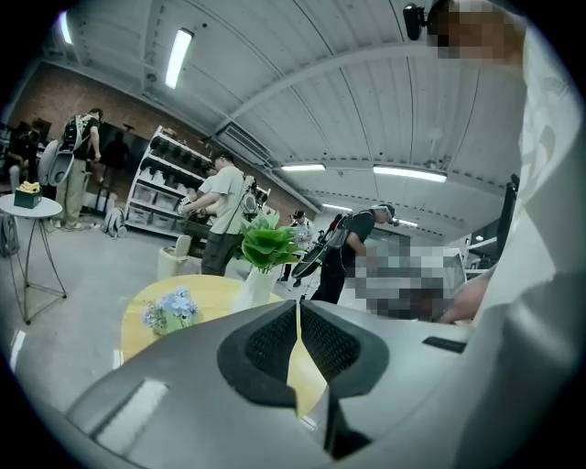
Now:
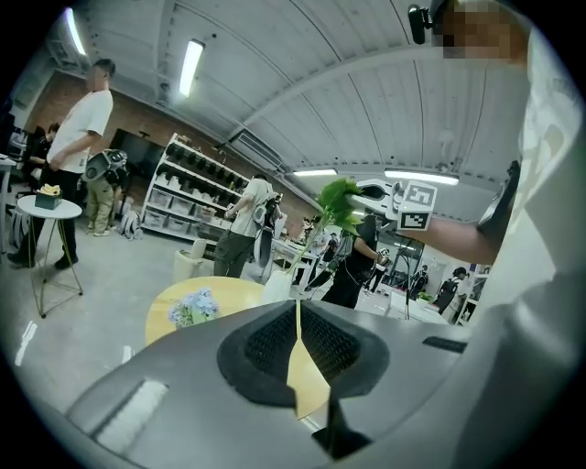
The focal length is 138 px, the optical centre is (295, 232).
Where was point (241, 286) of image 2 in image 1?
[225, 284]
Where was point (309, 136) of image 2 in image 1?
[298, 130]
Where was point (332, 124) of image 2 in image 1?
[322, 118]
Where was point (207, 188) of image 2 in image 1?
[192, 182]
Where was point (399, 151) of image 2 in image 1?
[388, 147]
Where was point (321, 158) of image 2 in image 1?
[310, 153]
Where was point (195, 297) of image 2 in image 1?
[170, 298]
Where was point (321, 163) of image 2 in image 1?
[310, 158]
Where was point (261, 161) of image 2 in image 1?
[248, 155]
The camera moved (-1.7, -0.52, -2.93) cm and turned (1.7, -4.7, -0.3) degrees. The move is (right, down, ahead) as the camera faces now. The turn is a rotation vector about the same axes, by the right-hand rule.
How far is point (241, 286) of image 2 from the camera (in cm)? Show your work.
Same point in image 1: (225, 284)
Lens distortion: too large to triangulate
Estimated depth ≈ 59.4 cm
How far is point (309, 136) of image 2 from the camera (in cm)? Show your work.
Same point in image 1: (298, 130)
Lens distortion: too large to triangulate
Estimated depth ≈ 235.5 cm
